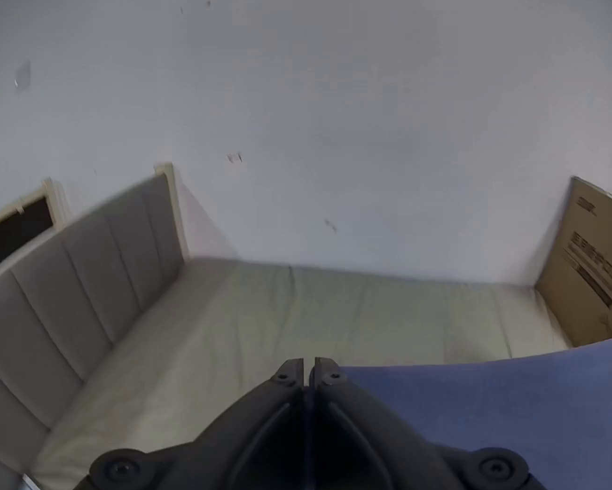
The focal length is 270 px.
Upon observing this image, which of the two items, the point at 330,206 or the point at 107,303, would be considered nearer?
the point at 107,303

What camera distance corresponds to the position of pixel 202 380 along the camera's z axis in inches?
22.05

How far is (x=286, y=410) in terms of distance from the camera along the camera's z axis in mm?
76

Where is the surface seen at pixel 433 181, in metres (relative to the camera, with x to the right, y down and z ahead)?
(0.410, -0.208, 0.787)

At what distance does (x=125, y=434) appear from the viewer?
1.305 ft

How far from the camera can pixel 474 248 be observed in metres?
0.864

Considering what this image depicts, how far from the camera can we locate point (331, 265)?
99.2 cm

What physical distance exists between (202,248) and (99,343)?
1.871 feet

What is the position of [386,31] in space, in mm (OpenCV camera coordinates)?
(232, -622, 595)

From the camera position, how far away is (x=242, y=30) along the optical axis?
25.42 inches

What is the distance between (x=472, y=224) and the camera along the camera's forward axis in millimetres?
827

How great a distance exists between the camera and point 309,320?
760 mm

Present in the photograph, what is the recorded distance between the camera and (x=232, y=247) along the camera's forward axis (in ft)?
3.360

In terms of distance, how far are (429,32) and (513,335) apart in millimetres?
971

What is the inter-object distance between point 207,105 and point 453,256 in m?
1.018

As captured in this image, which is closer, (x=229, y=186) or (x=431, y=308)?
(x=431, y=308)

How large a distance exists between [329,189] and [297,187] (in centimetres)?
10.8

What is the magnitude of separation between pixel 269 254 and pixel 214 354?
0.464 m

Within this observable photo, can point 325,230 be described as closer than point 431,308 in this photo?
No

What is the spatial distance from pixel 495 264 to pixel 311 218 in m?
0.742

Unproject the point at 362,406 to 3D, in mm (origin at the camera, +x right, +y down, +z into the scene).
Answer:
(18, 50, 73)
